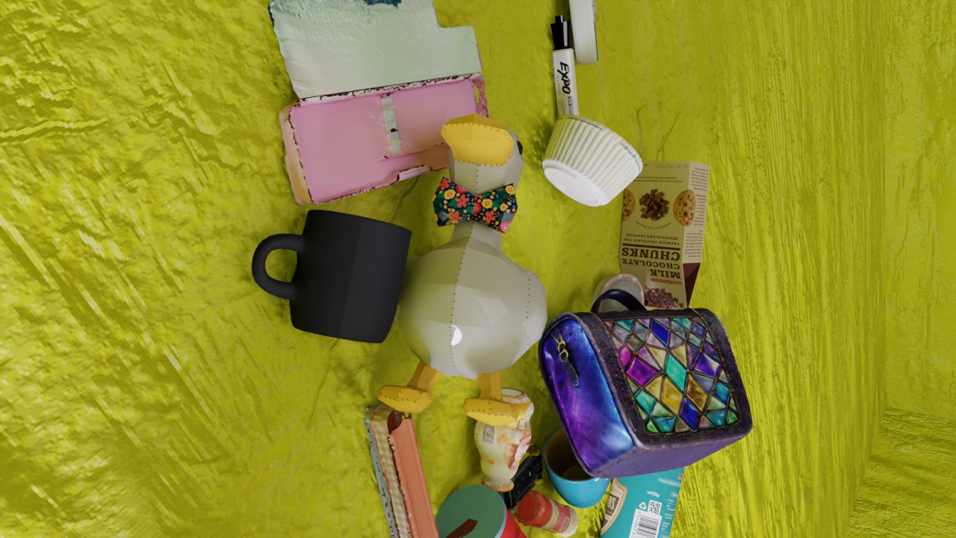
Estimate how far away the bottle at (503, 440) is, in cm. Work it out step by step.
Opposite edges: (507, 388), (498, 491)
True span across the view ≈ 11.5 cm
Span in pixels = √((507 - 498)² + (491 - 388)²) = 103 px
Focal length ≈ 690 px
Depth = focal length × true span / span in pixels = 690 × 11.5 / 103 = 77.0 cm
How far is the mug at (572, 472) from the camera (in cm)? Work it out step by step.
Opposite edges: (546, 438), (601, 499)
True span across the view ≈ 10.6 cm
Span in pixels = √((601 - 546)² + (499 - 438)²) = 82 px
Depth = focal length × true span / span in pixels = 690 × 10.6 / 82 = 89.2 cm
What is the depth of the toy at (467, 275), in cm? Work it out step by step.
Opposite edges: (483, 116), (418, 413)
True span across the view ≈ 27.8 cm
Span in pixels = √((483 - 418)² + (413 - 116)²) = 304 px
Depth = focal length × true span / span in pixels = 690 × 27.8 / 304 = 63.1 cm
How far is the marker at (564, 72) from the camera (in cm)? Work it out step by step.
Opposite edges: (560, 14), (567, 114)
True span across the view ≈ 11.8 cm
Span in pixels = √((567 - 560)² + (114 - 14)²) = 100 px
Depth = focal length × true span / span in pixels = 690 × 11.8 / 100 = 81.4 cm
